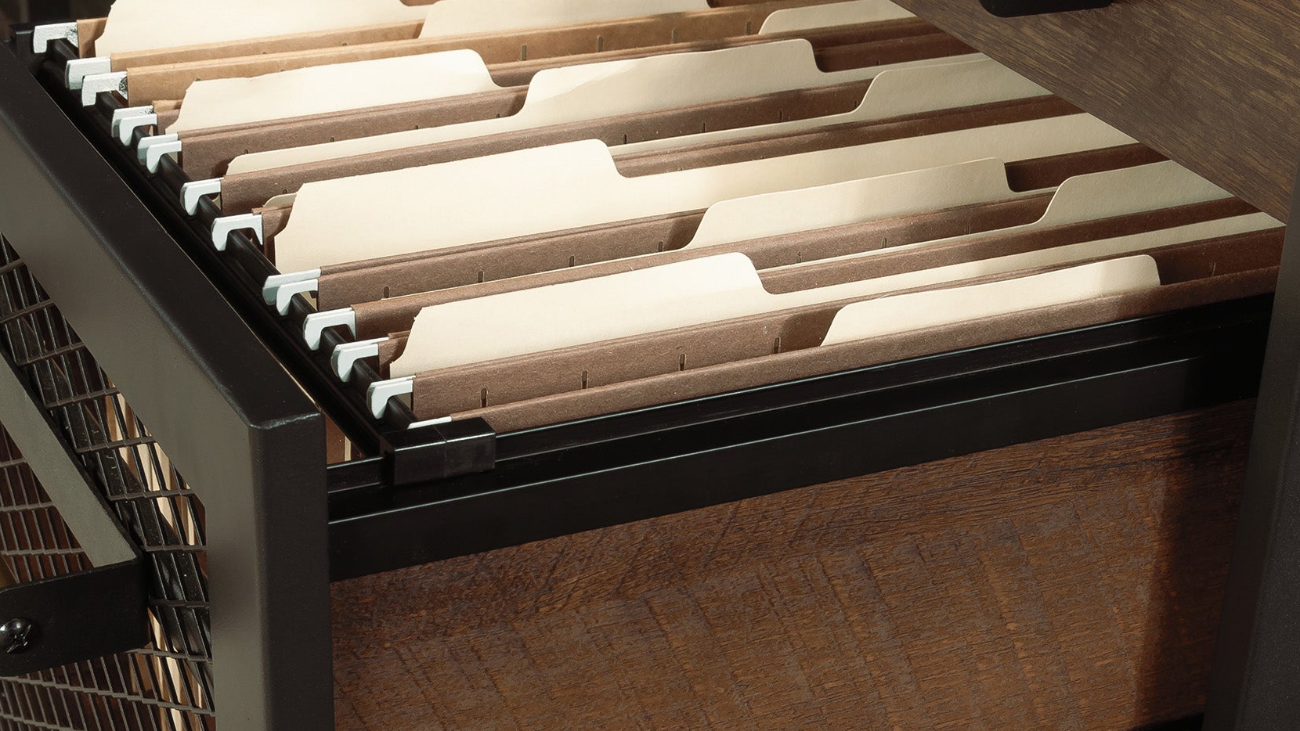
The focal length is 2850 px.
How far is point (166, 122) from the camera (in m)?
0.964
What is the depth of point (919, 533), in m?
0.836
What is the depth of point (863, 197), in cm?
91.8
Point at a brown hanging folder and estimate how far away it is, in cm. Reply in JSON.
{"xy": [802, 342], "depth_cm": 84.5}
